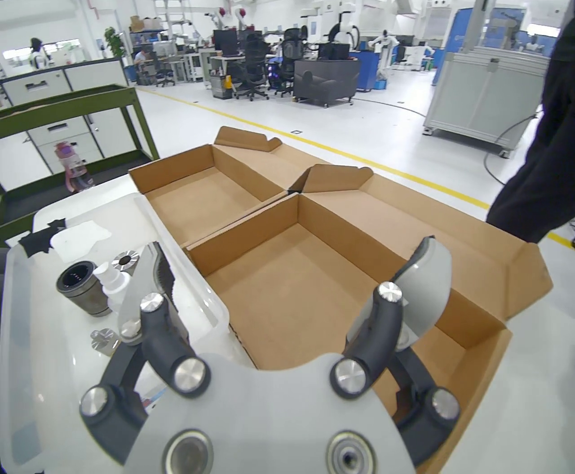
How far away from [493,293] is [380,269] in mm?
139

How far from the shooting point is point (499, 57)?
1.699 m

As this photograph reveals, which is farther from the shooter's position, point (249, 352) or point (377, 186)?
point (377, 186)

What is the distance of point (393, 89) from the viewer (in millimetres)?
4668

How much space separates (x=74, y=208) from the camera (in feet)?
1.651

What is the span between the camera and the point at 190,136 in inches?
100.07

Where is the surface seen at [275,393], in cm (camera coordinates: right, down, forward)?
(-0.1, 4.3, 5.5)

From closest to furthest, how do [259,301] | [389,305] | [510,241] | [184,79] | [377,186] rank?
[389,305] → [259,301] → [510,241] → [377,186] → [184,79]

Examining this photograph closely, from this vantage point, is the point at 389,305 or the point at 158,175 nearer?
the point at 389,305

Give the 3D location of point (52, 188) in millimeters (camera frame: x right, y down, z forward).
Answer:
(-1076, -198, 948)

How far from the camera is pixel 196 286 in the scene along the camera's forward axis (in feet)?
0.759

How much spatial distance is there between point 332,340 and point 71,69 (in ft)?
7.152

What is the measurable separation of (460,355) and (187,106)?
4543 mm

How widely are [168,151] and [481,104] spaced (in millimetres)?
3258

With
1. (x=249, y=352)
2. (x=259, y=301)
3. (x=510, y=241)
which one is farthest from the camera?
(x=510, y=241)

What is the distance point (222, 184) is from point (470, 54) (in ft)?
9.342

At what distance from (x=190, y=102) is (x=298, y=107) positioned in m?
2.090

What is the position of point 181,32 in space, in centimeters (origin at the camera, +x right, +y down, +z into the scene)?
(-246.8, -493.7, 500.1)

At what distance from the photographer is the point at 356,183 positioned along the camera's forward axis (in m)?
0.500

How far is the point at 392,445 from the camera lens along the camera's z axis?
4.5 centimetres

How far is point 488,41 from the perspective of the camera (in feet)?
5.920

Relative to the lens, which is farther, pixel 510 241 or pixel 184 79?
pixel 184 79

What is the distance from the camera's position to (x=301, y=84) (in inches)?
136.09
